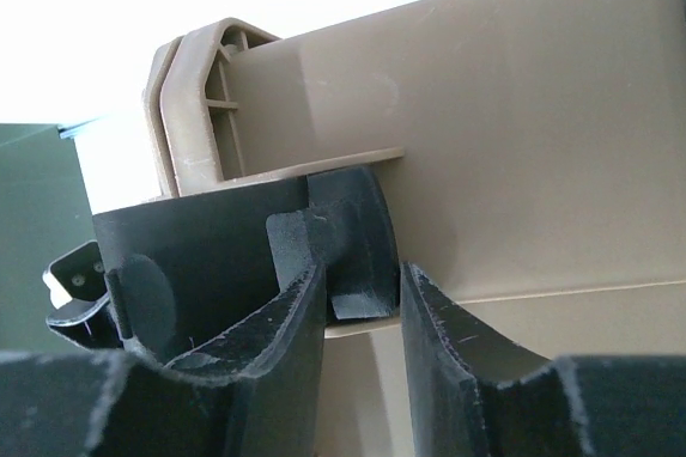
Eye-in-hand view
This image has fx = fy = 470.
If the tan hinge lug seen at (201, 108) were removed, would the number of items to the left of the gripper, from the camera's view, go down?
yes
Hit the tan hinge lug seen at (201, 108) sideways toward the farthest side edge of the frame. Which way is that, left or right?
right
